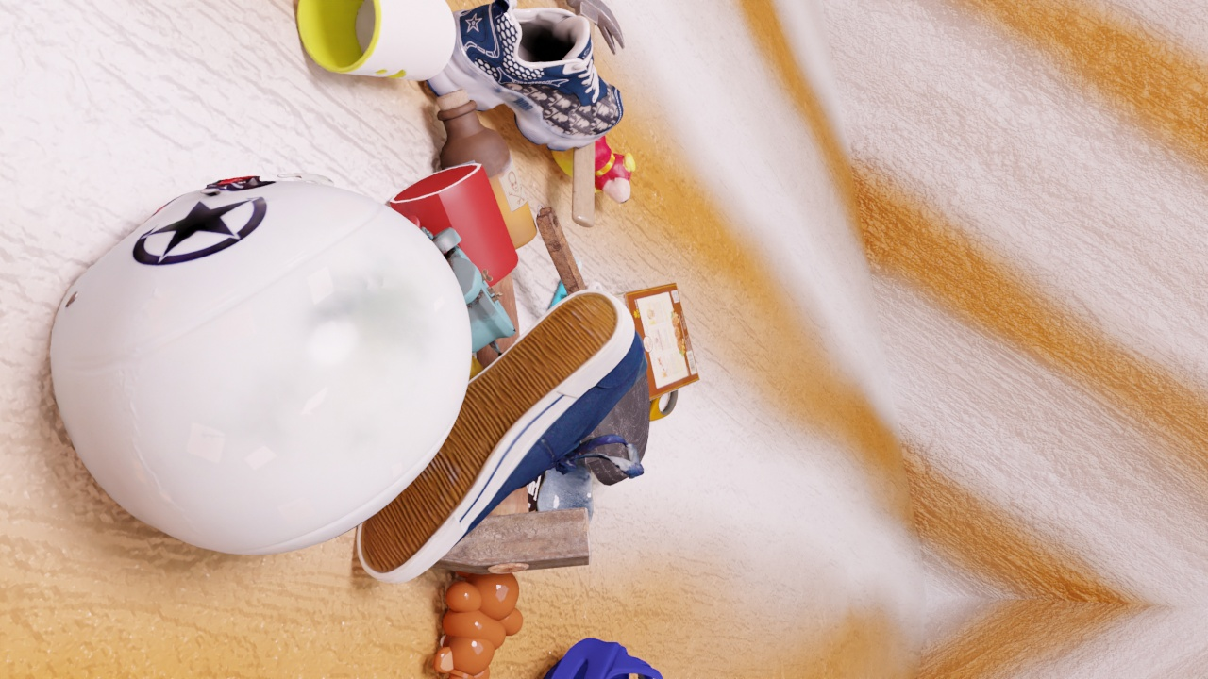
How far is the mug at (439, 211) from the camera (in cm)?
77.6
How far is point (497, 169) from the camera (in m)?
0.806
